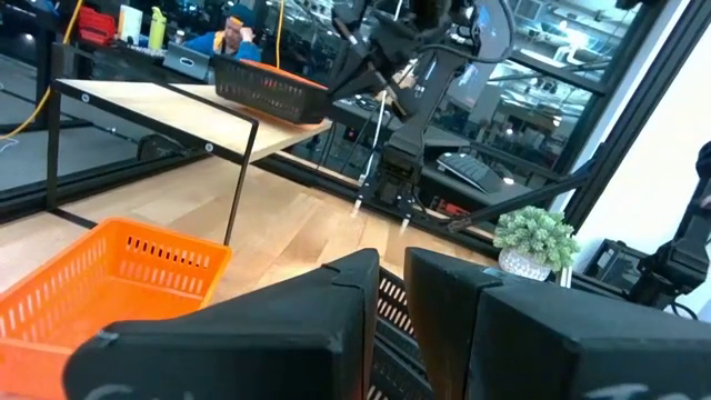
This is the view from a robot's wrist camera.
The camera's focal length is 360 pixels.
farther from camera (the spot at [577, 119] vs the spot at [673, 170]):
The spot at [577, 119]
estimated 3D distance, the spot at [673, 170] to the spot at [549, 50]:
1.4 m
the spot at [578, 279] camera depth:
0.8 m
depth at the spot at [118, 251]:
0.3 m
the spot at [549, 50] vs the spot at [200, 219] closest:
The spot at [200, 219]
